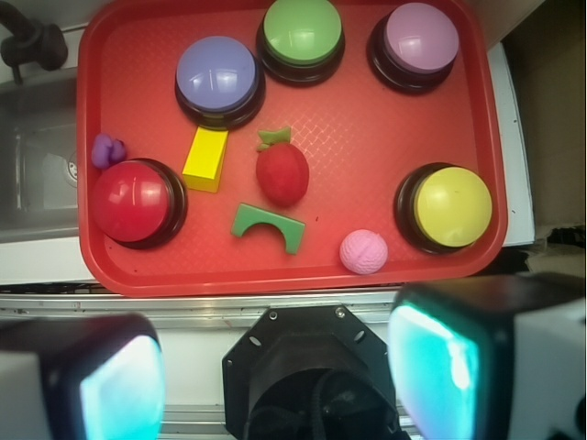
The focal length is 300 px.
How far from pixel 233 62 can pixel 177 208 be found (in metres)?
0.14

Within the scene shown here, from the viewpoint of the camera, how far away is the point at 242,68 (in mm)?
266

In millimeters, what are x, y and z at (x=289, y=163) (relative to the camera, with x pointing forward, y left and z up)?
(259, -9, 52)

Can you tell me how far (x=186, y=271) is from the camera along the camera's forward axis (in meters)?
0.29

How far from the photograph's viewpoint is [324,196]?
29.6 cm

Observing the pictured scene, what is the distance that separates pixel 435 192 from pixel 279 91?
17.7 cm

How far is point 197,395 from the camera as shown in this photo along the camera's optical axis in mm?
286

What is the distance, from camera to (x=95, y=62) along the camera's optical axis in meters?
0.29

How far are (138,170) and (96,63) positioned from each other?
0.14 m

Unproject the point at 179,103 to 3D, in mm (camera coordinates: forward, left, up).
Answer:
(288, 96, 117)

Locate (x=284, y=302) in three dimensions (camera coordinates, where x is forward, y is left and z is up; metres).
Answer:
(0.289, -0.006, -0.074)

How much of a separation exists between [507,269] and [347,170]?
0.21 metres

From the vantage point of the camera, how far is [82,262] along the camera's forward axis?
0.29m

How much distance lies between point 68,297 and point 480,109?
1.507 ft

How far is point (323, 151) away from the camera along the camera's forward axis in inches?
11.72

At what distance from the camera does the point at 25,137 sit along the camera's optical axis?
0.30m

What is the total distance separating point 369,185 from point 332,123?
0.07 metres

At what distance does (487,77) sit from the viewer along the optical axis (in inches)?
11.57
